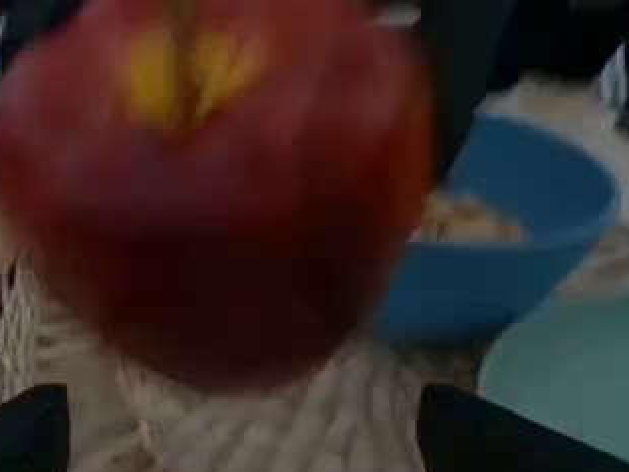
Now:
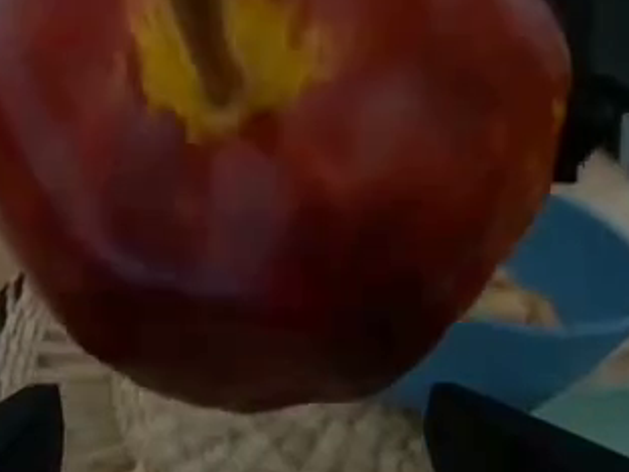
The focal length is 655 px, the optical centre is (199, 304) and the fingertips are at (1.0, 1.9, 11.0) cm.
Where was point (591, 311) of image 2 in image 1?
[560, 224]
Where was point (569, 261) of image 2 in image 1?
[535, 180]
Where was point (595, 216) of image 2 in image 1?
[556, 138]
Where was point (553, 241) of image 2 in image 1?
[521, 164]
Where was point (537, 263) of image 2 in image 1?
[506, 186]
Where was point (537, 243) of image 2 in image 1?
[505, 169]
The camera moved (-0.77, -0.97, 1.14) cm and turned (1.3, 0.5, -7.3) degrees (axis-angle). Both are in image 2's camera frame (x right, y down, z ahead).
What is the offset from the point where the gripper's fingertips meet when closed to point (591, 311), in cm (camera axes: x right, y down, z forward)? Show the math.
In image 1: (560, 224)
Lens distortion: small
With the camera's turn undone = (560, 224) rotated by (-1.3, -0.5, 7.3) degrees = (558, 285)
Shift in x = 558 - 591 = -33 px
Pixels from centre = 558 - 199 = 359 px
Depth = (focal length × move right - pixels from centre × move ahead) / shift = (655 × (-0.77) - 359 × 1.14) / (-33) = (-504.35 - 409.26) / (-33) = -913.61 / (-33) = 27.7 cm
Right of the camera = (x - centre x) × depth / focal length = (591 - 199) × 27.7 / 655 = 16.6 cm
Down from the camera = (y - centre y) × depth / focal length = (311 - 304) × 27.7 / 655 = 0.3 cm
Offset = (right, down, depth) - fingertips = (16.6, 0.3, 27.7) - (1.0, 1.9, 11.0) = (15.6, -1.6, 16.7) cm
Between the fingers? no
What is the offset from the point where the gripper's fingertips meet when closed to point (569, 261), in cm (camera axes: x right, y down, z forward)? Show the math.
In image 1: (535, 180)
Lens distortion: small
With the camera's turn undone = (535, 180) rotated by (-1.3, -0.5, 7.3) degrees = (539, 239)
Shift in x = 539 - 569 = -30 px
Pixels from centre = 539 - 199 = 340 px
Depth = (focal length × move right - pixels from centre × move ahead) / shift = (655 × (-0.77) - 340 × 1.14) / (-30) = (-504.35 - 387.6) / (-30) = -891.95 / (-30) = 29.7 cm
Right of the camera = (x - centre x) × depth / focal length = (569 - 199) × 29.7 / 655 = 16.8 cm
Down from the camera = (y - centre y) × depth / focal length = (261 - 304) × 29.7 / 655 = -1.9 cm
Offset = (right, down, depth) - fingertips = (16.8, -1.9, 29.7) - (1.0, 1.9, 11.0) = (15.8, -3.8, 18.7) cm
Between the fingers? no
